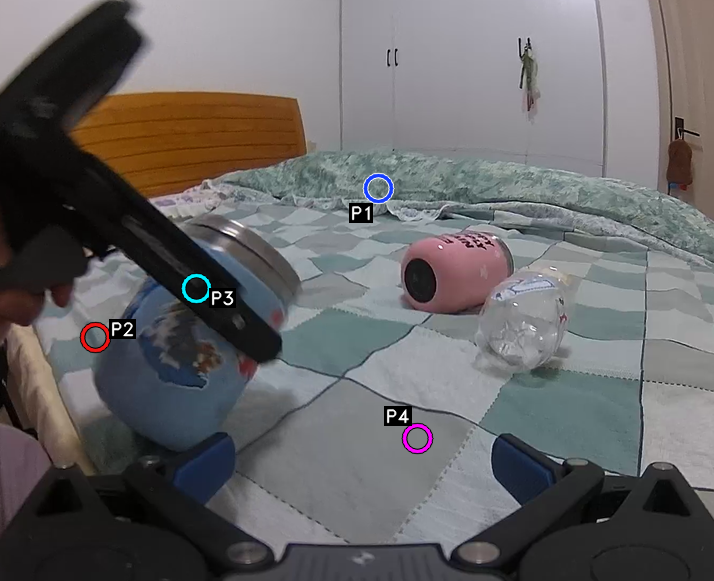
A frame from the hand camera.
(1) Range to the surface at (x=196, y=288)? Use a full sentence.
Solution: In camera coordinates, the surface at (x=196, y=288) has a depth of 14.0 centimeters.
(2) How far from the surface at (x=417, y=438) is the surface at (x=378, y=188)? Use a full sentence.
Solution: The distance separating the surface at (x=378, y=188) and the surface at (x=417, y=438) is roughly 112.5 centimeters.
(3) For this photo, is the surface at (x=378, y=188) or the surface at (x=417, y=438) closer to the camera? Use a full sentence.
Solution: Of the surface at (x=417, y=438) and the surface at (x=378, y=188), the one nearer the lens is the surface at (x=417, y=438).
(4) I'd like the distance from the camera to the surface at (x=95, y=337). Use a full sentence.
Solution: The surface at (x=95, y=337) lies at roughly 33.3 centimeters from the camera.
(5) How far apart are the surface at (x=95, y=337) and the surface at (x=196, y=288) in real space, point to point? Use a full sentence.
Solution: Between the surface at (x=95, y=337) and the surface at (x=196, y=288), the distance is 28.3 centimeters.
